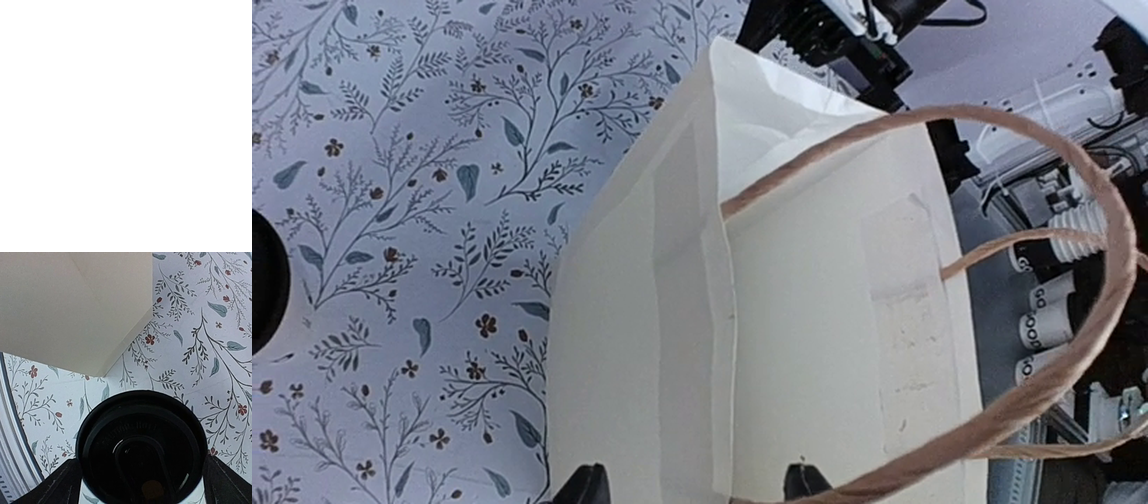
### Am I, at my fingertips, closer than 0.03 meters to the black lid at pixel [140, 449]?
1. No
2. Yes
2

